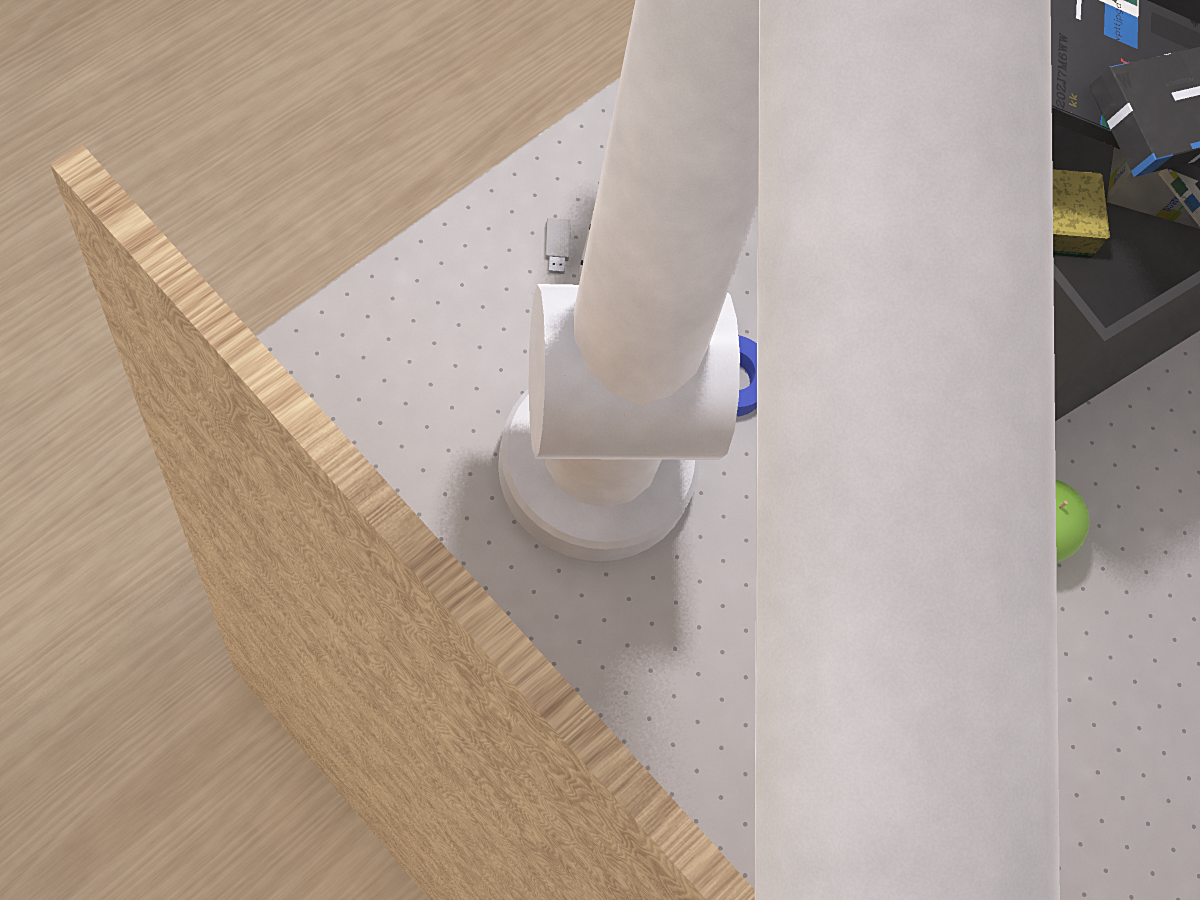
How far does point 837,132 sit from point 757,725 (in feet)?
0.528

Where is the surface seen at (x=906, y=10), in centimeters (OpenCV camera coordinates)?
(8.0, -11.5, 40.8)

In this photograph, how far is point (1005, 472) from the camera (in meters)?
0.403

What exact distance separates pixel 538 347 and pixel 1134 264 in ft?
1.827

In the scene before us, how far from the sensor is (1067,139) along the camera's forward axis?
4.214 feet

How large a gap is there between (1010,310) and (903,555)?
0.071 meters

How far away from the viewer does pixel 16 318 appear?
1940mm

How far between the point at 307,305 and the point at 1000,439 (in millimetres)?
813

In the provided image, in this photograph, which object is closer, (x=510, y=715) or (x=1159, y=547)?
(x=510, y=715)

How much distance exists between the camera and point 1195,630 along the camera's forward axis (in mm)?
1139

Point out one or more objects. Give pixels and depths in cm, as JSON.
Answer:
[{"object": "USB stick", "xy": [557, 244], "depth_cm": 118.1}]

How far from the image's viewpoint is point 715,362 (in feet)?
3.034

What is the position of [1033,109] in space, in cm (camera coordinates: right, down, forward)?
(11.6, -9.1, 41.8)

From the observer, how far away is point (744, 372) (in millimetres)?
1170

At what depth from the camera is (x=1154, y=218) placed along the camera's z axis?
4.155 feet

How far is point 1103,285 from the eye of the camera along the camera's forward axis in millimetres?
1236

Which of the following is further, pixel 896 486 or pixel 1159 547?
pixel 1159 547

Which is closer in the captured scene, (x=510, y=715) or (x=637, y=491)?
(x=510, y=715)
